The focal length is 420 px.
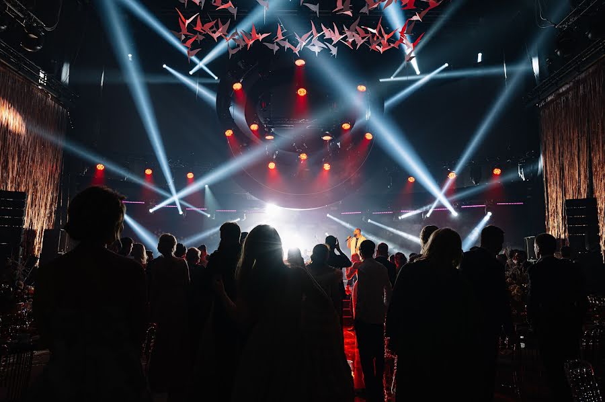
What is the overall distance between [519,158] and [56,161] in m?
11.6

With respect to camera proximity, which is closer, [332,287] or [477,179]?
[332,287]

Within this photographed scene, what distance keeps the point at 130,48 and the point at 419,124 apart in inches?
369

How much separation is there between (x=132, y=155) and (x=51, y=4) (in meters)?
4.09

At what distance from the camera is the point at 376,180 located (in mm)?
13805

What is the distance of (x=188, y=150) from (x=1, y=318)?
34.3 ft

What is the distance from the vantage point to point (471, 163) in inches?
468

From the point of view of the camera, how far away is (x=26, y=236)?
8.33 meters

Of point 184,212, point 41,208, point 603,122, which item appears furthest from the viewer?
point 184,212

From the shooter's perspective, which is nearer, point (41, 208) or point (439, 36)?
point (41, 208)

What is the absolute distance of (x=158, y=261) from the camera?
3775 millimetres

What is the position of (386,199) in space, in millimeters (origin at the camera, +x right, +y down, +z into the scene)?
(2705, -33, 13453)

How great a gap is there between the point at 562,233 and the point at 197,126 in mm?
10747

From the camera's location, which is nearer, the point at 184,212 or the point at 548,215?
the point at 548,215

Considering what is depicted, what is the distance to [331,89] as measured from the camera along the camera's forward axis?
12008 millimetres

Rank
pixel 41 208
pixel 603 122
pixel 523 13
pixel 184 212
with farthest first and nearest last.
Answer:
pixel 184 212, pixel 523 13, pixel 41 208, pixel 603 122

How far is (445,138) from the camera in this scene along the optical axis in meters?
13.4

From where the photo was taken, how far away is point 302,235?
1505 centimetres

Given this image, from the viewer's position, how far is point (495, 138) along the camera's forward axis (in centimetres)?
1220

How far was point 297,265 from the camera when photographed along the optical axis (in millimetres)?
2107

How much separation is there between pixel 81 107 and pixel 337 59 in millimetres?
7100

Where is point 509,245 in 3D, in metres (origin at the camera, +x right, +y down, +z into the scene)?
(5.79, 1.25, 11.62)

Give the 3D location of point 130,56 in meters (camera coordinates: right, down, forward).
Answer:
(-5.27, -4.41, 12.72)
